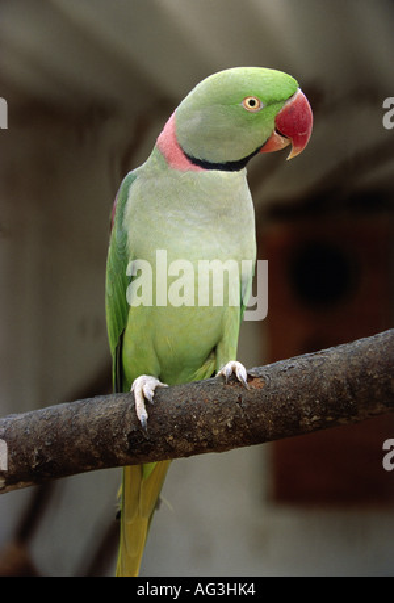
Say whether the green parrot sits closer to the lens than the point at (393, 170) does. -> yes
Say whether the point at (374, 255) sits closer to the lens than the point at (124, 371) does. -> no
how far is the point at (393, 170) from the green parrot seen at (188, 241) in real life
(Unit: cm) Use a full sentence. -> Between the green parrot seen at (188, 241) and the point at (393, 170), the distance is 25.9 cm.
How far is the point at (30, 431) located from the point at (374, 255) in cm? Use a full sentence. -> As the crow flies, the point at (30, 431) to the point at (374, 255) is 35.8 cm.
What depth would a depth sensor at the camera report for the point at (30, 431) in cm? Use a full sentence. -> The point at (30, 431) has a depth from the camera of 58.6 cm.
